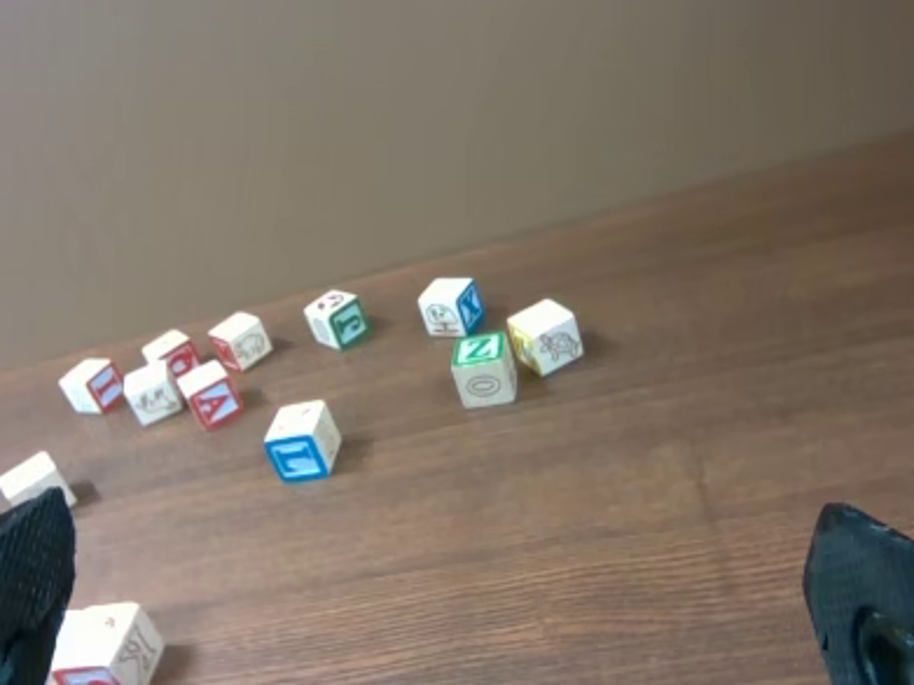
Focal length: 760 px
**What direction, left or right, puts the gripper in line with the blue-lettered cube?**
Left.

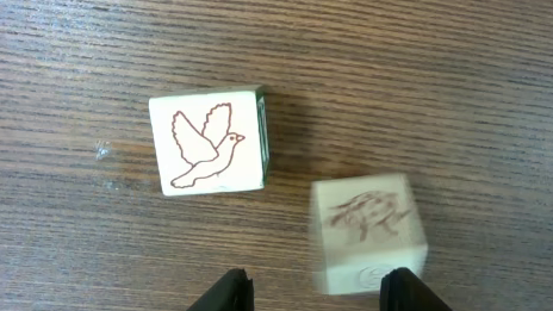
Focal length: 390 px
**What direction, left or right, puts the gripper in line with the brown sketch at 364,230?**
Right.

